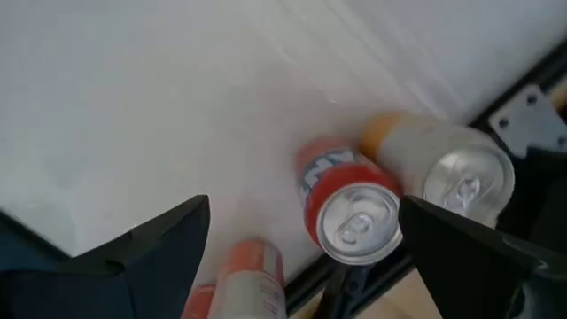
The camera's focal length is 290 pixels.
- Would you say the red can at (350,208) is less than 120 millimetres from the gripper's fingertips? Answer yes or no.
- Yes.
- Would you say the black frame rail at (511,95) is less than 210 millimetres from the gripper's fingertips? Answer yes or no.
- No.
- Would you say the pale can at (443,173) is less than 140 millimetres from the gripper's fingertips? Answer yes or no.
- Yes.
